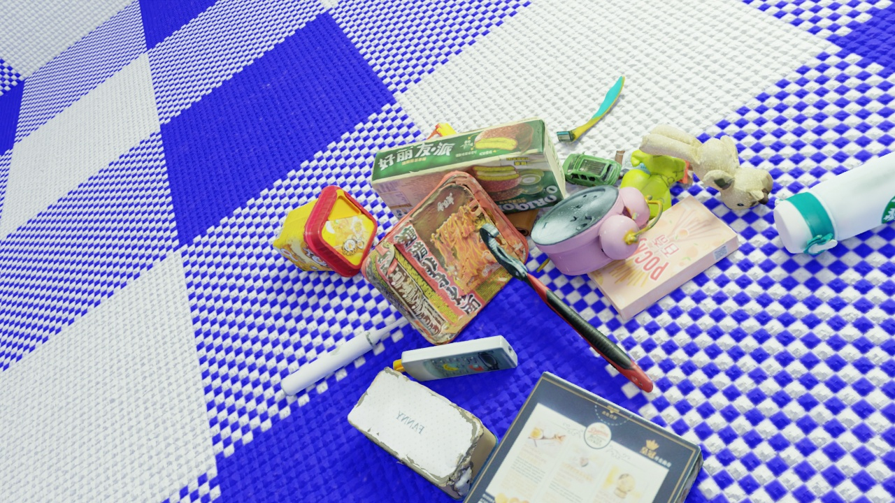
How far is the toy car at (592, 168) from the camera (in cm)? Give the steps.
Opposite edges: (562, 165), (619, 177)
Actual span ≈ 7.8 cm
Apparent span = √((619 − 562)² + (177 − 165)²) = 58 px
Focal length ≈ 640 px
Depth = focal length × actual span ÷ apparent span = 640 × 7.8 ÷ 58 = 86.1 cm
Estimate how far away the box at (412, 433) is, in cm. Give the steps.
Opposite edges: (366, 390), (479, 469)
Actual span ≈ 16.0 cm
Apparent span = √((479 − 366)² + (469 − 390)²) = 138 px
Depth = focal length × actual span ÷ apparent span = 640 × 16.0 ÷ 138 = 74.2 cm
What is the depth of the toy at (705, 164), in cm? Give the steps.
Opposite edges: (654, 127), (768, 202)
Actual span ≈ 16.0 cm
Apparent span = √((768 − 654)² + (202 − 127)²) = 136 px
Depth = focal length × actual span ÷ apparent span = 640 × 16.0 ÷ 136 = 75.3 cm
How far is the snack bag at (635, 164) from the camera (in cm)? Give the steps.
Opposite edges: (615, 159), (693, 173)
Actual span ≈ 10.3 cm
Apparent span = √((693 − 615)² + (173 − 159)²) = 79 px
Depth = focal length × actual span ÷ apparent span = 640 × 10.3 ÷ 79 = 83.4 cm
